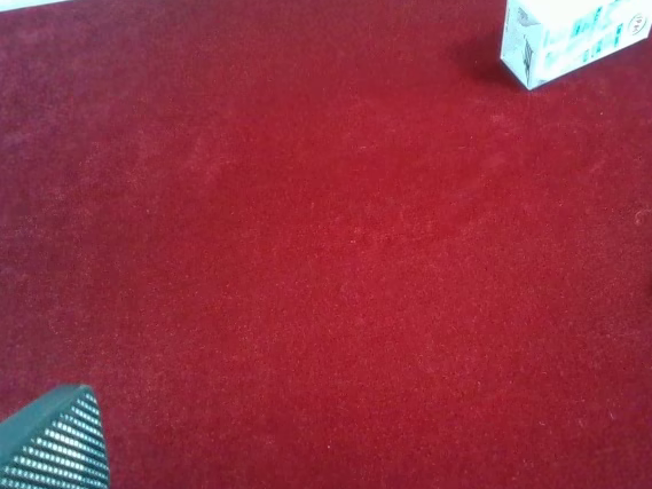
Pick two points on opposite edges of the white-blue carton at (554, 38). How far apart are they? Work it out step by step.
True size ≈ 11.4 cm
Endpoints: (502, 38), (645, 38)
Apparent size = 645 - 502 = 143 px
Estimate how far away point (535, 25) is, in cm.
47.5
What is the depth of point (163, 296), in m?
0.433
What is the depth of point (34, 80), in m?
0.555
